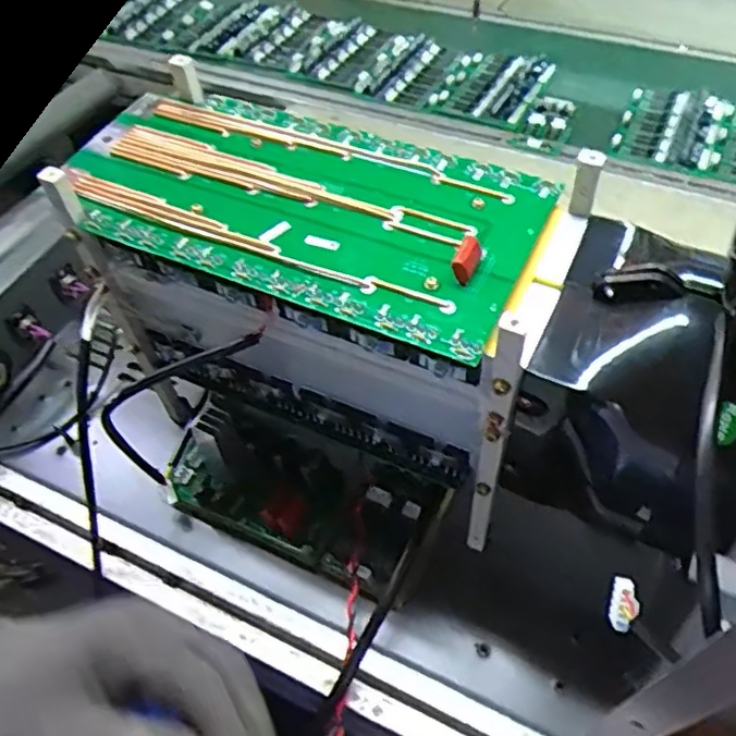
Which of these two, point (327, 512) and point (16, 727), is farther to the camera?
point (327, 512)

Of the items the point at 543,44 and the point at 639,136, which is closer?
the point at 639,136

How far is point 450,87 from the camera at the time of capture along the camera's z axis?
36.40 inches

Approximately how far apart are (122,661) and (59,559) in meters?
0.266

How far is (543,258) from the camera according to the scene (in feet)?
1.238

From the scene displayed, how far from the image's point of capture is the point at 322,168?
421 millimetres

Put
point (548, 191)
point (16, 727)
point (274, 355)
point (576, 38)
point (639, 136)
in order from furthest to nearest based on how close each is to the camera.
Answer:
point (576, 38) → point (639, 136) → point (274, 355) → point (548, 191) → point (16, 727)

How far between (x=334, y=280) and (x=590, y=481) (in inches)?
6.82

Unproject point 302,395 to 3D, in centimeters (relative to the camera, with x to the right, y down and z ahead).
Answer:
(-4.5, 1.9, 46.4)

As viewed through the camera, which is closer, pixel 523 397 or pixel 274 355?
pixel 523 397

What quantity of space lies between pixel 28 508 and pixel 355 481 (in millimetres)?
264

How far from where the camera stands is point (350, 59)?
37.89 inches

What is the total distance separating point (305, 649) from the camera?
47.1cm

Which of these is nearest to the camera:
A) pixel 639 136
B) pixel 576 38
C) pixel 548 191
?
pixel 548 191

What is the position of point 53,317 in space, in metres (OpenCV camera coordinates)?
(-0.295, -0.048, 0.645)

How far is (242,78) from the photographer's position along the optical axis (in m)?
0.907

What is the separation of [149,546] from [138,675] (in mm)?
237

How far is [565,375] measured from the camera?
33.4 cm

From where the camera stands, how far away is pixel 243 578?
501 millimetres

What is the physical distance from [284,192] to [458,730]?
35.6cm

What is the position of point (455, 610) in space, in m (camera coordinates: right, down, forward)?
(0.063, 0.174, 0.492)

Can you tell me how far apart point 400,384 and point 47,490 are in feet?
1.075

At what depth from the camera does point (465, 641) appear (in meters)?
0.476
